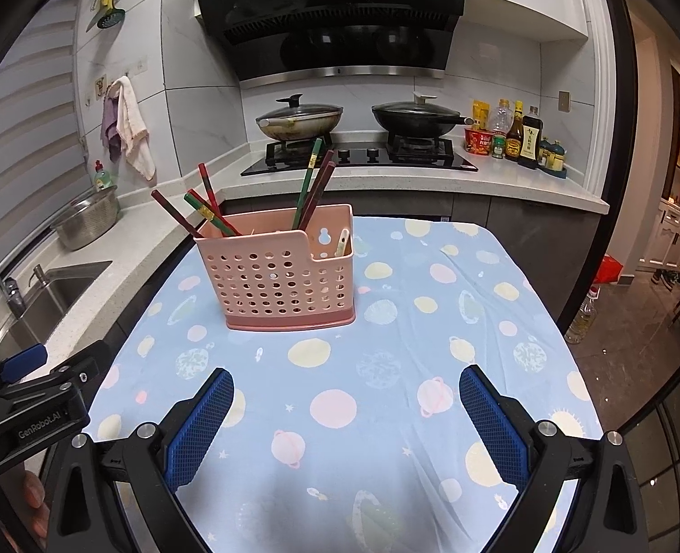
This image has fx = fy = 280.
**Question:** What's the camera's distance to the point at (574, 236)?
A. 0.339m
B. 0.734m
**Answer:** B

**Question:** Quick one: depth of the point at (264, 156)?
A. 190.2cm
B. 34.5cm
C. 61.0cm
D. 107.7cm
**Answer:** D

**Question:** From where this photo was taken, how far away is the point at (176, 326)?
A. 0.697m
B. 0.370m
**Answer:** B

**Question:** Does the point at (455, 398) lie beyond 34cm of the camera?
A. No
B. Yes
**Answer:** A

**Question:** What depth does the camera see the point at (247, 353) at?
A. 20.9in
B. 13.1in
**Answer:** B

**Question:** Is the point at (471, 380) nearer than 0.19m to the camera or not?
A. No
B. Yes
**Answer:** B

